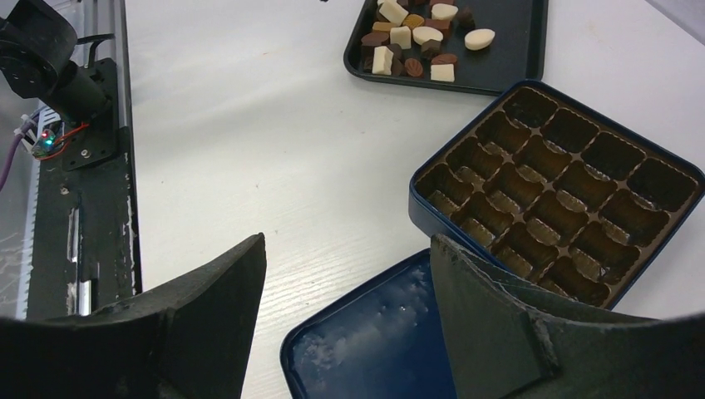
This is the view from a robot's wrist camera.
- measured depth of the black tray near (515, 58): 17.7 in
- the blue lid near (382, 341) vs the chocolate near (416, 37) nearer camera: The blue lid
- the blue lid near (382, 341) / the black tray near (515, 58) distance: 14.9 in
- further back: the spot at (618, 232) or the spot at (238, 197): The spot at (238, 197)
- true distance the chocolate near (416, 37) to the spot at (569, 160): 9.9 in
